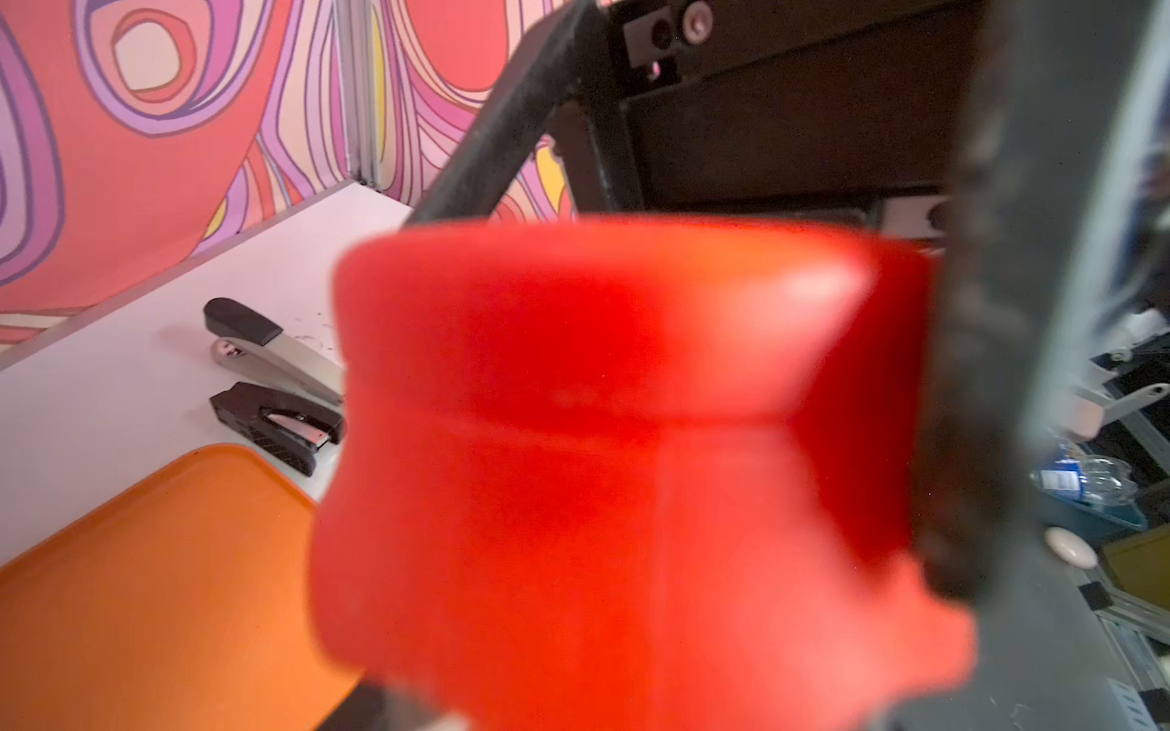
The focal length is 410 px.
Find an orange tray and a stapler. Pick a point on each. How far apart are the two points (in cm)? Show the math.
Orange tray: at (156, 630), depth: about 27.4 cm
Stapler: at (282, 422), depth: about 36.7 cm
Offset across the image: about 11.8 cm
Depth offset = 36.7 - 27.4 = 9.3 cm
Distance = sqrt(offset across the image^2 + depth offset^2) = sqrt(11.8^2 + 9.3^2) = 15.0 cm
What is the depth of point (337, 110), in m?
0.647
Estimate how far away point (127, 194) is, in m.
0.426
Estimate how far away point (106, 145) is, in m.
0.397
